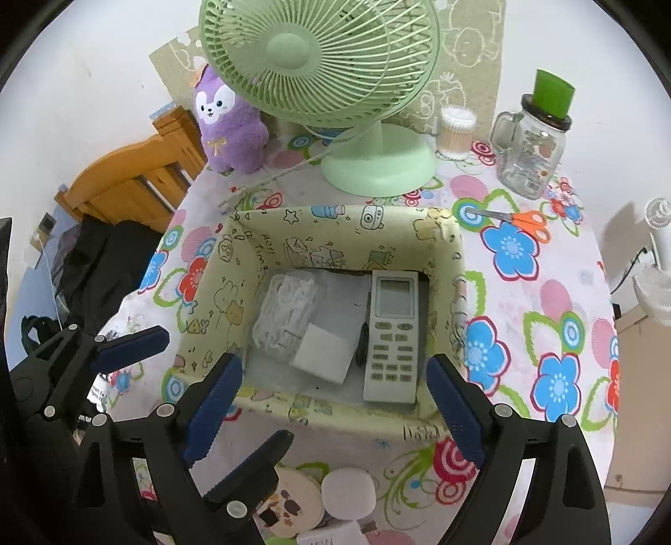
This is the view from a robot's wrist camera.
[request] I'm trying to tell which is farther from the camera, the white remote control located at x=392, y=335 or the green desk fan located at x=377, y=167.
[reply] The green desk fan.
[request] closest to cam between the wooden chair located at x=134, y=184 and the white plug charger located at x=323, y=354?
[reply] The white plug charger.
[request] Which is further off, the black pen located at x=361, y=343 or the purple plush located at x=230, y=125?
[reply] The purple plush.
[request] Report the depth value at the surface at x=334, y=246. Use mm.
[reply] 226 millimeters.
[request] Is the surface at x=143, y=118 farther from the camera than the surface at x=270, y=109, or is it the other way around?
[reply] The surface at x=143, y=118.
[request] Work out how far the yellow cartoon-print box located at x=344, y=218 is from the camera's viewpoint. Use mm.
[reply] 196 millimeters.
